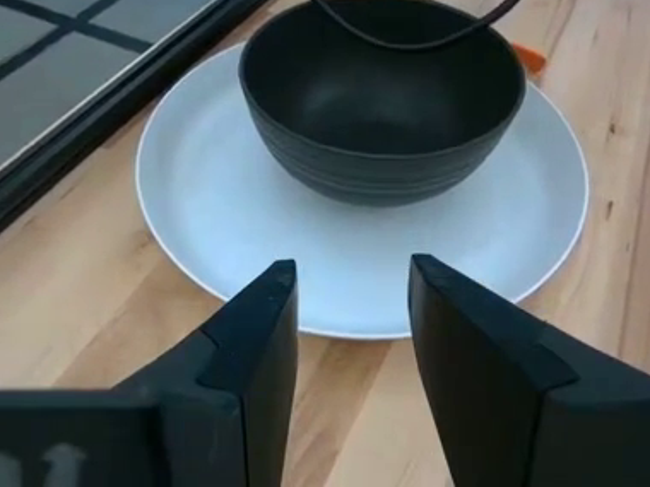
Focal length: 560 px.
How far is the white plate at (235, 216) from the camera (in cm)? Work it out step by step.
Physical span: about 23.8 cm
Edges: (135, 171), (581, 231)
Apparent span = sqrt((581 - 135)^2 + (231 - 171)^2) = 450 px
Distance = focal length * physical span / apparent span = 560 * 23.8 / 450 = 29.6 cm
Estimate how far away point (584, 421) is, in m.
0.05
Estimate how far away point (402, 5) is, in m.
0.33
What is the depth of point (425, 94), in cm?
33.2
